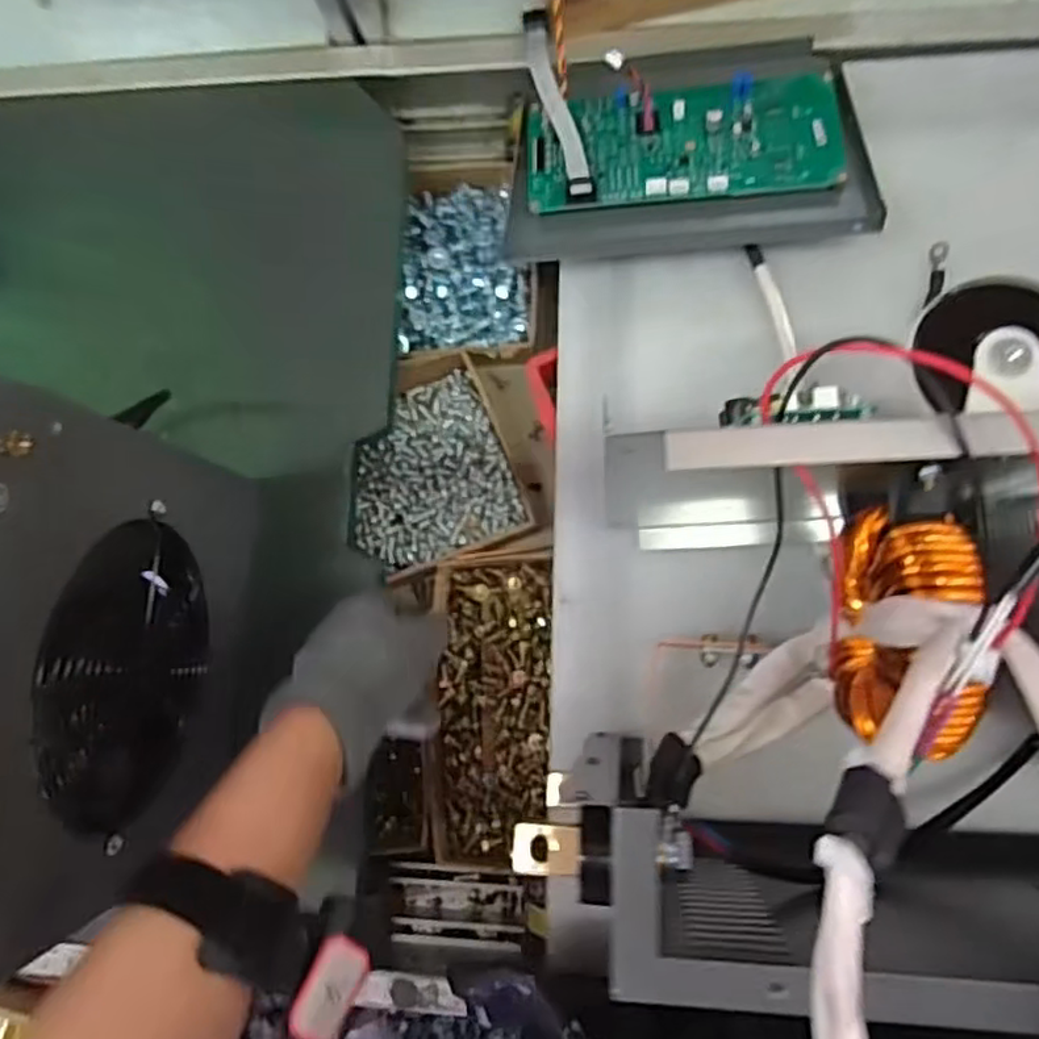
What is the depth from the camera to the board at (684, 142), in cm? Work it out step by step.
Edge pixels: (526, 154), (842, 128)
Physical size across the line of sight ≈ 20.6 cm
Apparent size = √((842 − 526)² + (154 − 128)²) = 317 px
Focal length ≈ 800 px
Distance from the camera = focal length × physical size / apparent size = 800 × 20.6 / 317 = 52.0 cm
